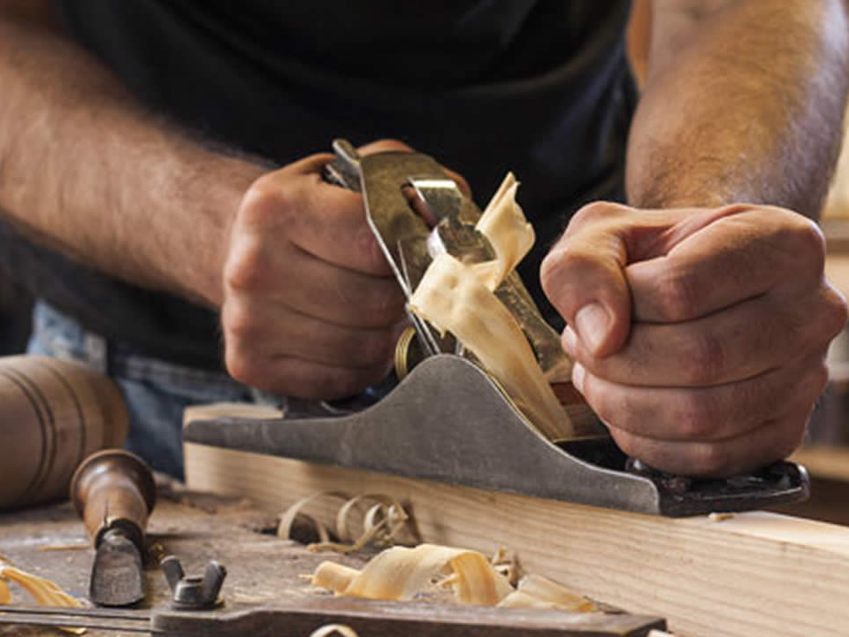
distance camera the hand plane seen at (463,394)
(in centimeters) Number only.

81.8

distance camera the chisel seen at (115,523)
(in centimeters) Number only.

81.8

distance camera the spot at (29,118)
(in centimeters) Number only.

109.0

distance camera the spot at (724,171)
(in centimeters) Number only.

93.5

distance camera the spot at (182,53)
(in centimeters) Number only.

112.9

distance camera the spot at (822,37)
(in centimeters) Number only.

108.6

